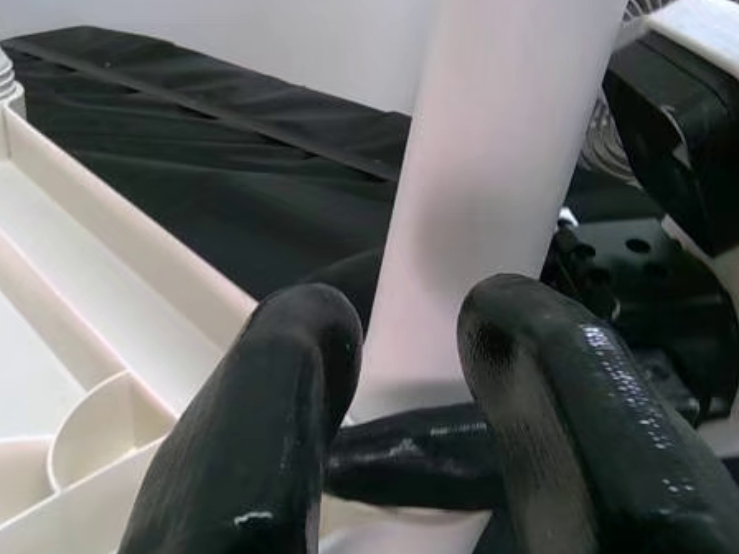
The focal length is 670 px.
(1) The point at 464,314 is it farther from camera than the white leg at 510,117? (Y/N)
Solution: N
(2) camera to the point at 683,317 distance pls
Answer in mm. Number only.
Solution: 156
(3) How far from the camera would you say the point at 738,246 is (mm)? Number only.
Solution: 144
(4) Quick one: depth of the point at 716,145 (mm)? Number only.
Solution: 129
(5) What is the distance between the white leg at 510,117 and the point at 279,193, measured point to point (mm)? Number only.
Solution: 252
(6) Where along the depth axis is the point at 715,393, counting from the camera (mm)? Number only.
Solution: 159
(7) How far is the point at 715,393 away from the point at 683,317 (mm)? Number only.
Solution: 20
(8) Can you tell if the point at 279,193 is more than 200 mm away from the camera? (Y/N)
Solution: Y
